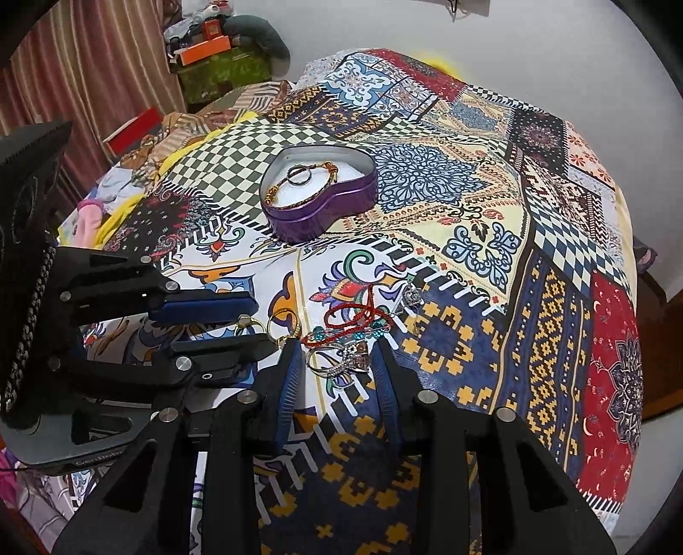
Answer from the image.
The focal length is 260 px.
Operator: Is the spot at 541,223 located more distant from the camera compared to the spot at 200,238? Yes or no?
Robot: No.
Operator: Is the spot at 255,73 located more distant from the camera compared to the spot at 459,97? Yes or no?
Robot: Yes.
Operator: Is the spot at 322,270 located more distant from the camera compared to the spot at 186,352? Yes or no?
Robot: Yes.
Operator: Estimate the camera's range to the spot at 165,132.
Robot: 71.4 centimetres.
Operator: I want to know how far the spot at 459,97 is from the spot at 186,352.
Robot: 70.5 centimetres.
